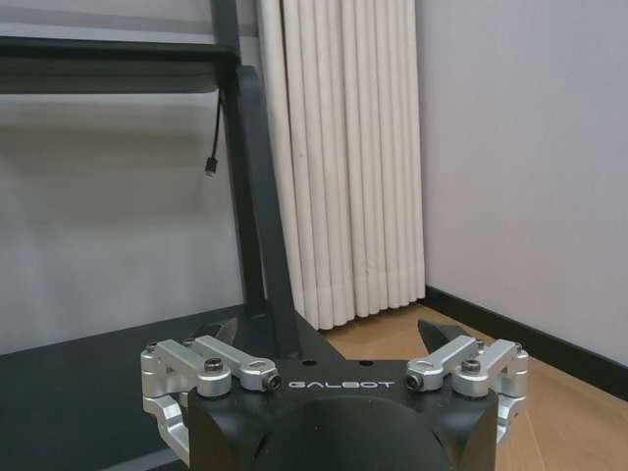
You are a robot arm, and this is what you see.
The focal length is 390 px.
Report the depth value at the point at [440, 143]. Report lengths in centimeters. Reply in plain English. The estimated depth of the point at [440, 143] from the camera is 90.3cm.
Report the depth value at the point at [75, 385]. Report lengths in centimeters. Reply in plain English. The estimated depth of the point at [75, 385] from the camera is 61.9cm.
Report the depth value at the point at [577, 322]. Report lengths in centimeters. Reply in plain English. The estimated depth of the point at [577, 322] from the camera is 69.3cm.
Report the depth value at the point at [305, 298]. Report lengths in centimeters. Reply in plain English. The estimated depth of the point at [305, 298] from the camera is 86.7cm.
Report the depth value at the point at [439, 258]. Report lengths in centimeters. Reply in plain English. The estimated depth of the point at [439, 258] from the camera is 97.4cm.
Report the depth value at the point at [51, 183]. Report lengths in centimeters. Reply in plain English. The estimated depth of the point at [51, 183] from the camera is 74.5cm.
